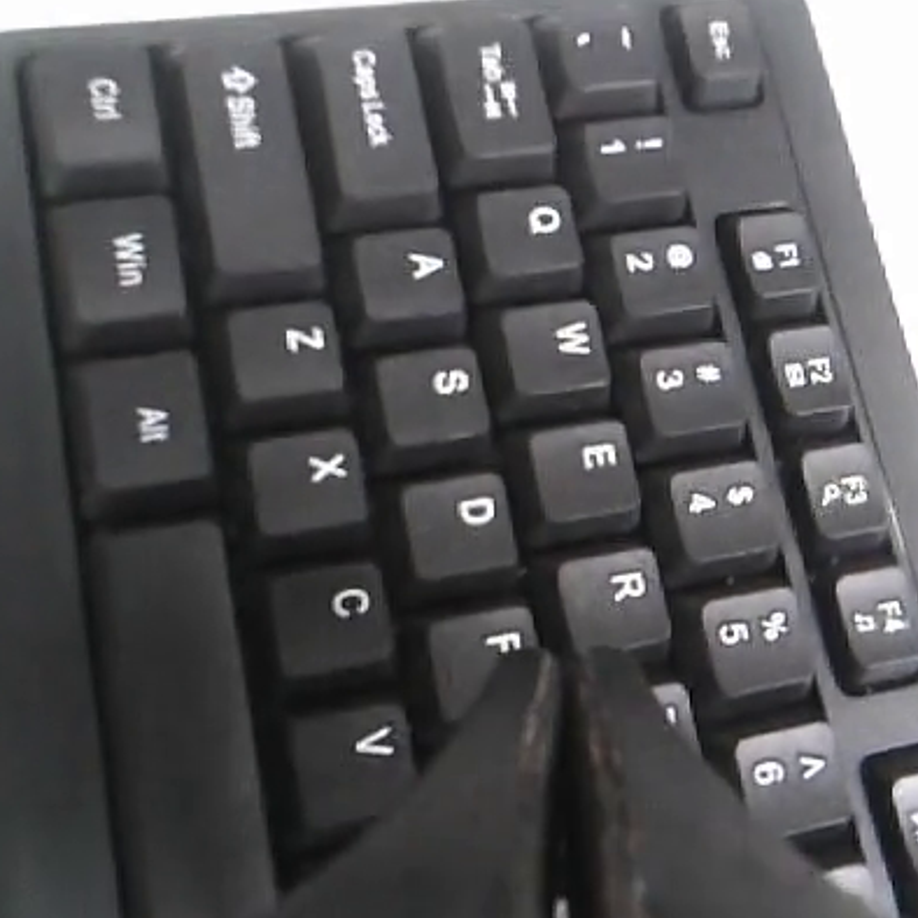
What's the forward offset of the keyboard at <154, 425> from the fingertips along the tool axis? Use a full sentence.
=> Along the gripper's pointing direction, the keyboard at <154, 425> lies ahead of the fingertips by 5 centimetres.
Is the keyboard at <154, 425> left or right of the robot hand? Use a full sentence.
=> Relative to my fingers, the keyboard at <154, 425> is on my left.
